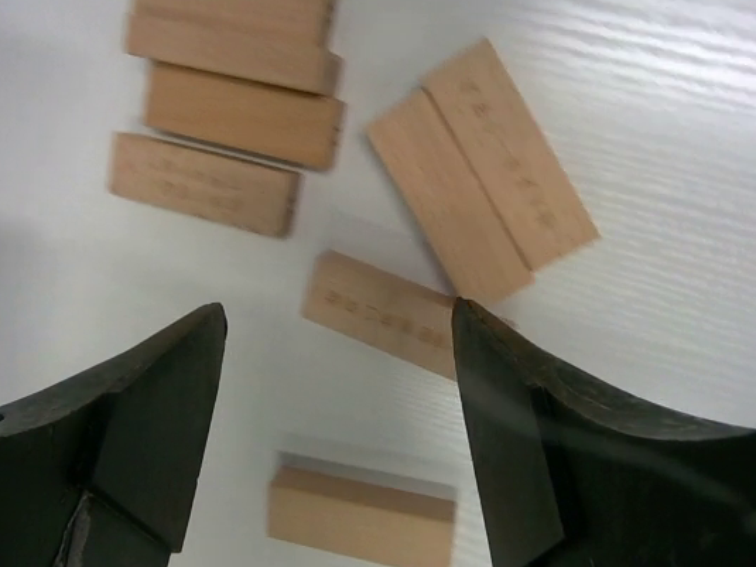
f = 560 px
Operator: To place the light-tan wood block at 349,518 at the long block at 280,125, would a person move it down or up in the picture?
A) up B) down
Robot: A)
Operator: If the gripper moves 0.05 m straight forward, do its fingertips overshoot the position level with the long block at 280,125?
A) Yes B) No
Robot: B)
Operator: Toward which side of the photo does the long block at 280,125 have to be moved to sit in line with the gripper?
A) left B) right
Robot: B)
